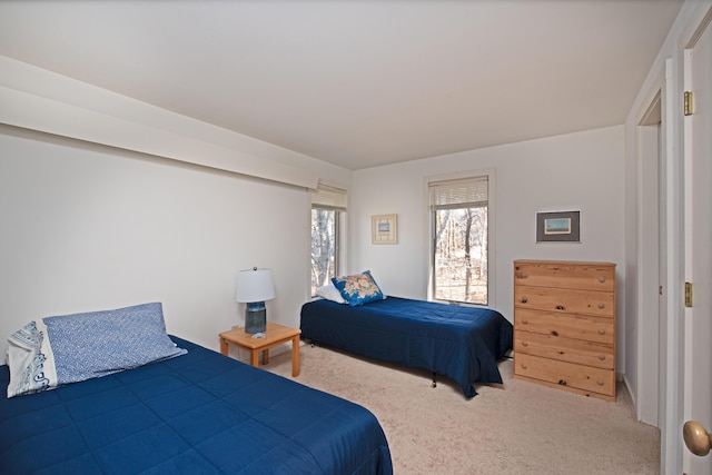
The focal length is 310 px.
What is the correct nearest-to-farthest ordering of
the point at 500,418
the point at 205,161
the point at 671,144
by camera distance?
the point at 671,144 < the point at 500,418 < the point at 205,161

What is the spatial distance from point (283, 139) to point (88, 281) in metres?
2.14

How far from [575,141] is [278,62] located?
3.02 metres

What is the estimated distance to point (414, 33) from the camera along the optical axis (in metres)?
1.63

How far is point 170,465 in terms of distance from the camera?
3.56 ft

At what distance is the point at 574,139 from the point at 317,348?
12.0 feet

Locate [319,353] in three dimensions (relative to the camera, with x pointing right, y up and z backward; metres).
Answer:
(-0.43, -1.36, -3.64)

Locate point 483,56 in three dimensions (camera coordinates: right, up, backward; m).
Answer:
(0.76, 1.08, -1.84)

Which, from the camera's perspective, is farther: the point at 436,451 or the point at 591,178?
the point at 591,178

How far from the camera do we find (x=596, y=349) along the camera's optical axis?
2.62 metres

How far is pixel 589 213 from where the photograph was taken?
123 inches

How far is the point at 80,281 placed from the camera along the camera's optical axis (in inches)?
85.6

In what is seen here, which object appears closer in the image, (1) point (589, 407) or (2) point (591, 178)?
(1) point (589, 407)

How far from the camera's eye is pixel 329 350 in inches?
146

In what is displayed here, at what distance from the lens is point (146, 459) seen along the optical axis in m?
1.11

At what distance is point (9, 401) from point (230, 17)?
2.16 metres

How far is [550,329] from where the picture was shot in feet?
9.23

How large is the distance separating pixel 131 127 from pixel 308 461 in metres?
2.54

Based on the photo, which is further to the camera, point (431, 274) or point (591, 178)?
point (431, 274)

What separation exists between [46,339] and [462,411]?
282cm

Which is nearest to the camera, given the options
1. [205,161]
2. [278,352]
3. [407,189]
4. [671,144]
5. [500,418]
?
[671,144]

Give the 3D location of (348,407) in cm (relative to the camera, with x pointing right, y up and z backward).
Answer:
(-3, -80, -146)

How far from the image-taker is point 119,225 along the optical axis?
2.37 metres
